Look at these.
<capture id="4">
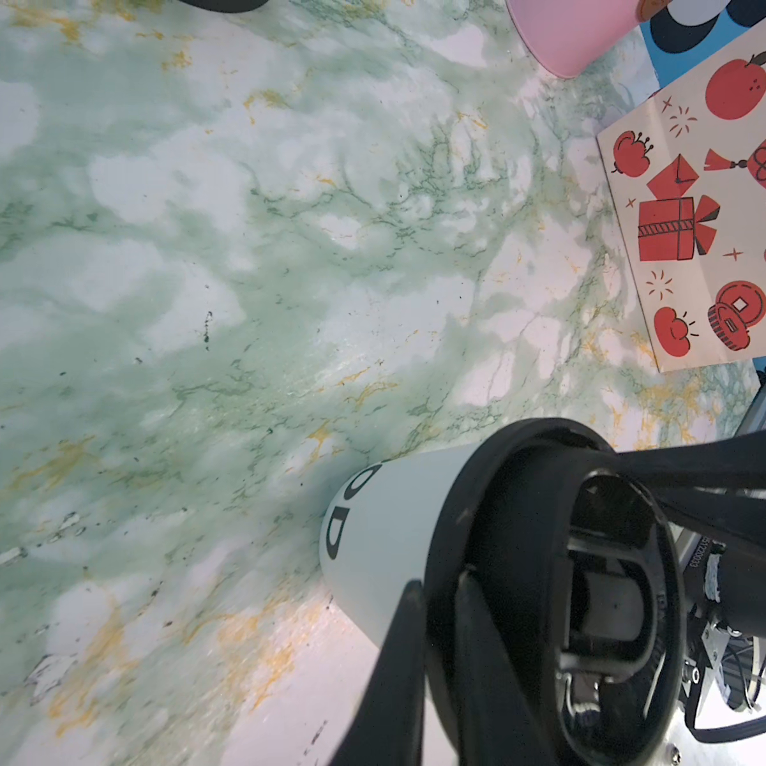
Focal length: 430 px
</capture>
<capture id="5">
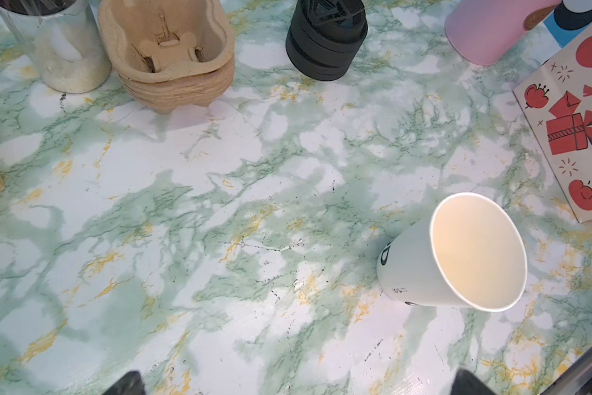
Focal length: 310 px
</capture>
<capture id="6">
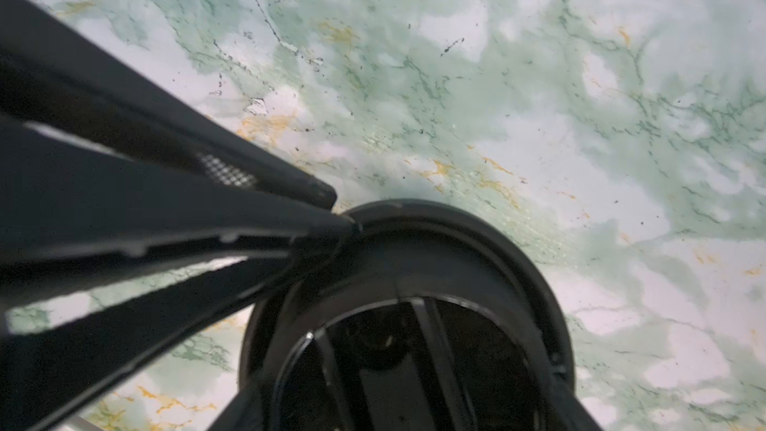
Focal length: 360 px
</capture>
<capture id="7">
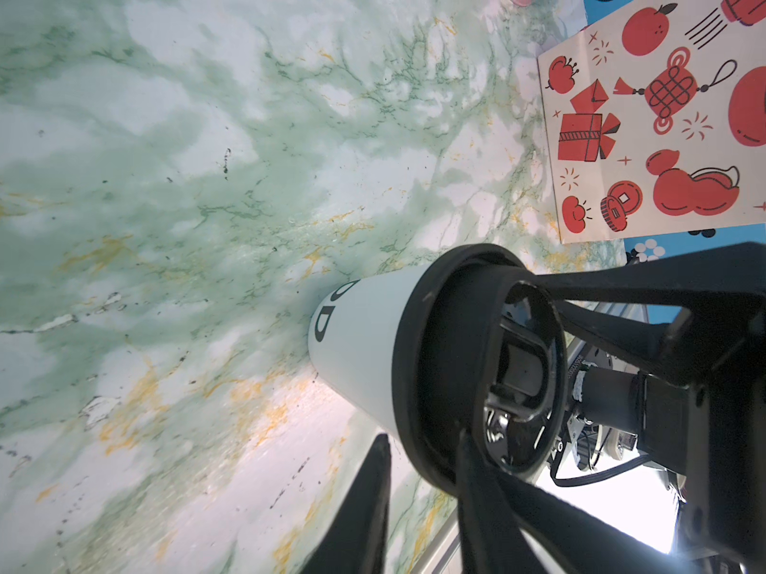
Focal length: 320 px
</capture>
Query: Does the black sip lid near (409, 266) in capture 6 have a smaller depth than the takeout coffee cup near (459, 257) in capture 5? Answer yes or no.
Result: Yes.
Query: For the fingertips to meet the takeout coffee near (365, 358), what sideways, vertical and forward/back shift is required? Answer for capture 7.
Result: Left: 2.1 centimeters, up: 0.1 centimeters and forward: 3.7 centimeters.
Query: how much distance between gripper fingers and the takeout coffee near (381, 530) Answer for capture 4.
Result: Approximately 5.0 centimeters.
